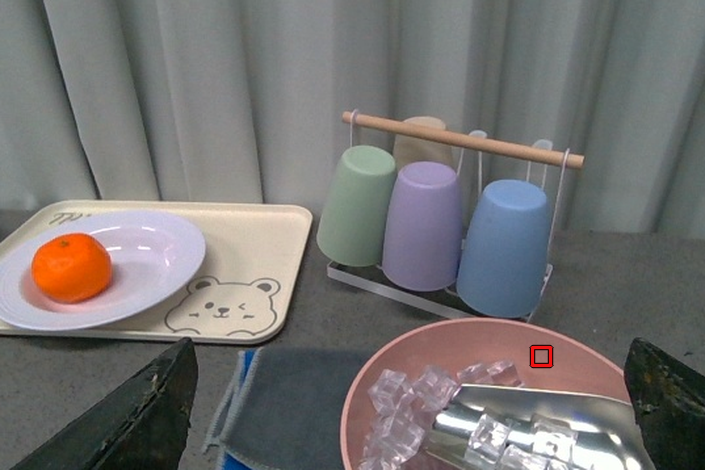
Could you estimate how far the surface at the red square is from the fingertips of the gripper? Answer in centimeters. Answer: Close to 32 centimeters.
